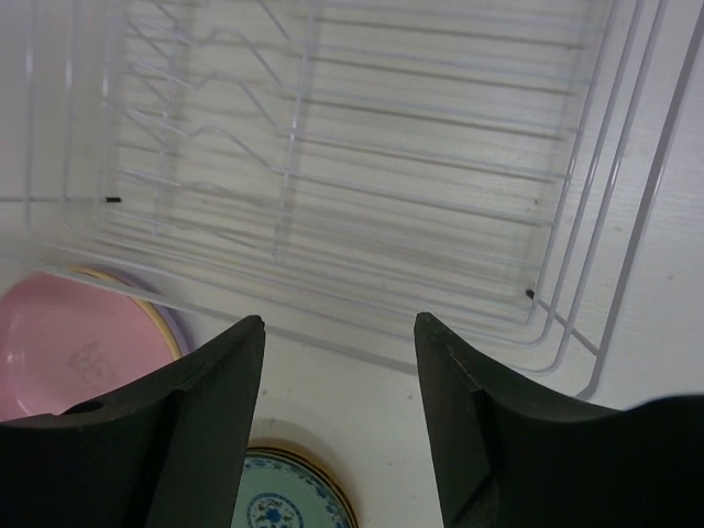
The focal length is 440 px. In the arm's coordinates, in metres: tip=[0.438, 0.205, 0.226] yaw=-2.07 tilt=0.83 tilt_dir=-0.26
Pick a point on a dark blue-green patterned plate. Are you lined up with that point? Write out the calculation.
Dark blue-green patterned plate: at (284, 492)
Where the gripper would land if lowered vertically: (411, 273)
Gap right in the image ≈ -0.109 m
Gap up in the image ≈ -0.190 m
Image right, in the arm's axes = (cos(yaw), sin(yaw)) = (cos(-2.07), sin(-2.07)) = (-0.479, -0.878)
Image up, in the arm's axes = (-sin(yaw), cos(yaw)) = (0.878, -0.479)
Move = gap right × image right + gap up × image up = -0.109 × (-0.479, -0.878) + (-0.190) × (0.878, -0.479) = (-0.115, 0.187) m
Target = tip + move = (0.438, 0.205) + (-0.115, 0.187) = (0.323, 0.392) m
Distance to move = √((-0.115)² + 0.187²) = 0.220 m
Lined up (within 0.02 m)? 0.220 ≥ 0.02, so no
